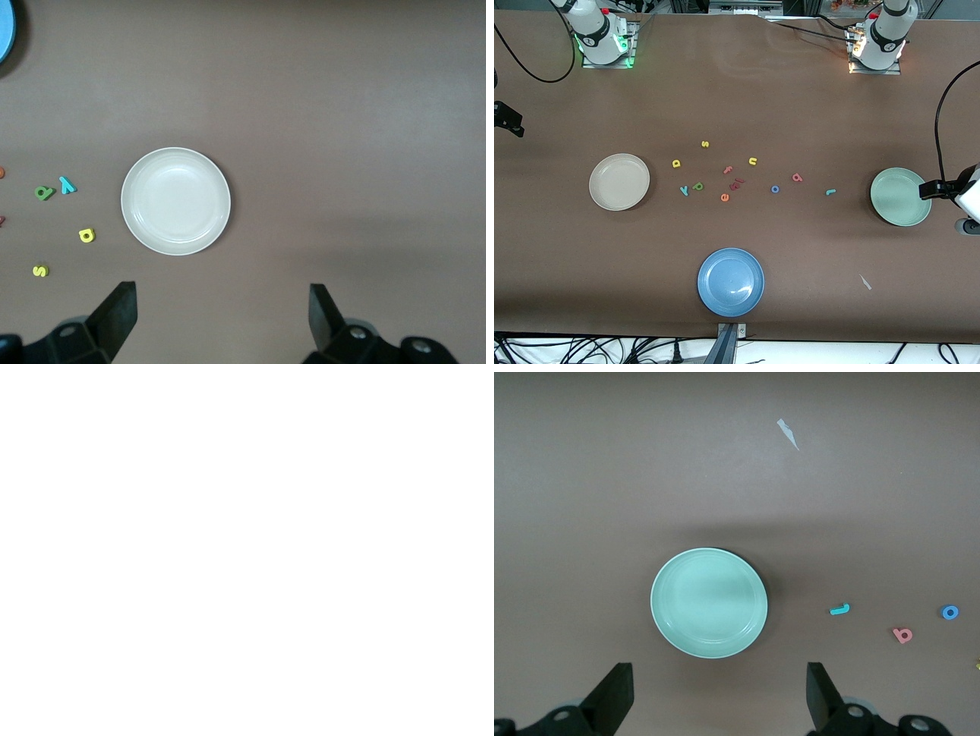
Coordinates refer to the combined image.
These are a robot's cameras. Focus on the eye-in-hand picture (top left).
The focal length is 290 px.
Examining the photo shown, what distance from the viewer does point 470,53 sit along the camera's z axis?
0.517m

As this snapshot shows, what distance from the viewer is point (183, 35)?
0.520 meters

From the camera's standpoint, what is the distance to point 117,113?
0.536m

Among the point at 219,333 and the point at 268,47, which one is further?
the point at 219,333

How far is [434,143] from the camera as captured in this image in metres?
0.535

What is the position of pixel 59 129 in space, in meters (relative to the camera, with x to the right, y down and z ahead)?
(-0.345, -0.100, 0.541)

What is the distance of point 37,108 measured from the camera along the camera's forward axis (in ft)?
1.762

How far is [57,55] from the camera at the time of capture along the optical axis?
1.726 feet

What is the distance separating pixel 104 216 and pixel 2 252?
0.712 ft

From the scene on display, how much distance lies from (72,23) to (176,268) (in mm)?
488

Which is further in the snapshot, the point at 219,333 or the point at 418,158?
the point at 219,333

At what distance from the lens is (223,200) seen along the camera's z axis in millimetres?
536

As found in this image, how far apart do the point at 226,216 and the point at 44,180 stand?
354 mm

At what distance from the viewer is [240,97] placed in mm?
530

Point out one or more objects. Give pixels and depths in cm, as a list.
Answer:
- empty beige plate (175,200): 54.8 cm

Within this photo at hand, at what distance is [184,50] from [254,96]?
14.9 cm

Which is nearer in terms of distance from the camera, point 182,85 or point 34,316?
point 182,85

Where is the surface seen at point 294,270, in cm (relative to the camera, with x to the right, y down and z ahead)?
(9.5, 16.8, 56.5)
